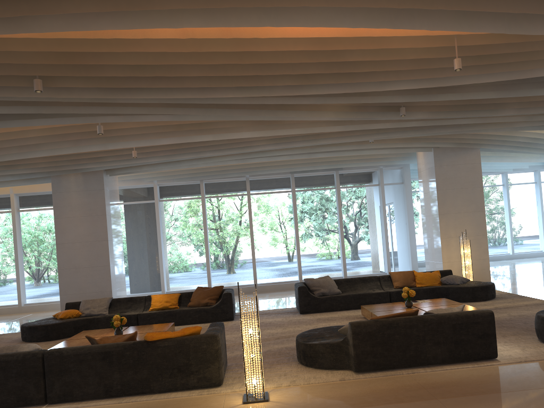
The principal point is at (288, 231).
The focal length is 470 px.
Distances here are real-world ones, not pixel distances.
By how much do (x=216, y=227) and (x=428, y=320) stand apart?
9.90m

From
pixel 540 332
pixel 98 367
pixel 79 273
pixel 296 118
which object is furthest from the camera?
pixel 79 273

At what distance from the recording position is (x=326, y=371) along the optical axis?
5488 millimetres

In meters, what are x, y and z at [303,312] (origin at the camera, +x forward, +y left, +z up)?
(9.53, -0.31, -1.65)

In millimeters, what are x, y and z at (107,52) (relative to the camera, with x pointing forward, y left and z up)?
(5421, 2086, 2052)

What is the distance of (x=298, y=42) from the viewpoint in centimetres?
566

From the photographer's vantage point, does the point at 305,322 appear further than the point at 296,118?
Yes

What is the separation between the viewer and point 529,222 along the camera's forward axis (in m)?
19.1

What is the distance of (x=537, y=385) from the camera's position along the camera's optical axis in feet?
14.8

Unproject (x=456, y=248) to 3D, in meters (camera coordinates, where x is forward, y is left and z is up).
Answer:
(12.17, -4.35, -0.44)

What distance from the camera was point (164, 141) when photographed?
8746 millimetres

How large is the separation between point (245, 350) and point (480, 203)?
31.2ft

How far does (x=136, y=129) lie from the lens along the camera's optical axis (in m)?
8.46

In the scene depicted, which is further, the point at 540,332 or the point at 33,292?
the point at 33,292

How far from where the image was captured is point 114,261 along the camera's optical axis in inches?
470

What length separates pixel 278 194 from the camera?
14.5 metres

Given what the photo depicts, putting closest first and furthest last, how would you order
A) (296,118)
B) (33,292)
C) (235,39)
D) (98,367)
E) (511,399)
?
(511,399), (98,367), (235,39), (296,118), (33,292)

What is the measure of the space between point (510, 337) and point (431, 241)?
6.62 m

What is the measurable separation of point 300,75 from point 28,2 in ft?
10.7

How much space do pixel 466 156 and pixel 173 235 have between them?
28.2ft

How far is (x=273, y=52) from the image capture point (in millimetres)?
5793

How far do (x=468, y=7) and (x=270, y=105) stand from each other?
11.4 ft

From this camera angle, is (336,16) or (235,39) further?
(235,39)
